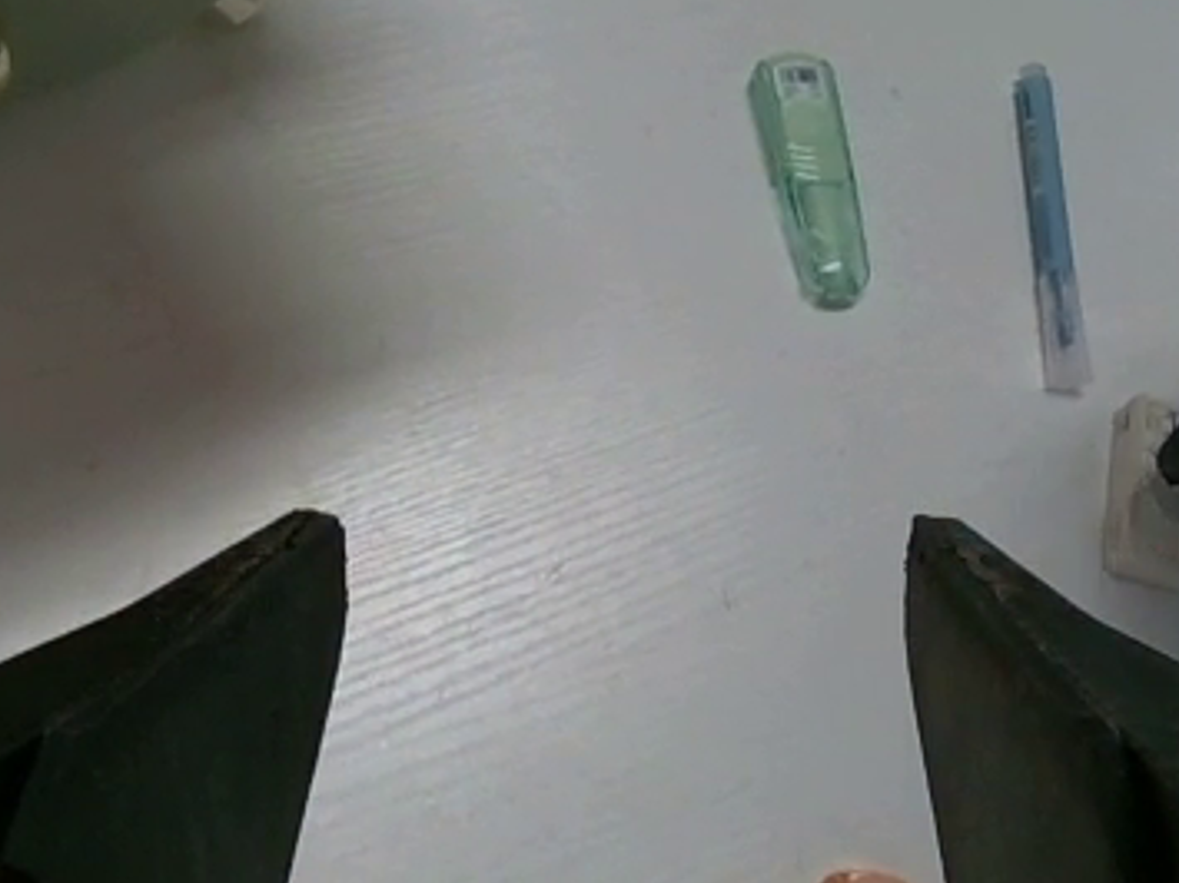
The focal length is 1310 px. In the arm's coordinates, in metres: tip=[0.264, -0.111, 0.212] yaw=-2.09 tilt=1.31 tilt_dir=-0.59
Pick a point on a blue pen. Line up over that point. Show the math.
Blue pen: at (1071, 376)
Spot straight below the gripper: (449, 781)
Offset right in the picture ≈ 0.186 m
Offset up in the picture ≈ 0.130 m
Picture right, in the arm's axes = (cos(yaw), sin(yaw)) = (cos(-2.09), sin(-2.09)) = (-0.496, -0.868)
Picture up, in the arm's axes = (-sin(yaw), cos(yaw)) = (0.868, -0.496)
Move = offset right · picture right + offset up · picture up = 0.186 · (-0.496, -0.868) + 0.130 · (0.868, -0.496) = (0.021, -0.226) m
New position = tip + move = (0.264, -0.111) + (0.021, -0.226) = (0.285, -0.337) m
Distance to move = √(0.021² + (-0.226)²) = 0.227 m
Lined up before the move (within 0.02 m)? 0.227 ≥ 0.02, so no
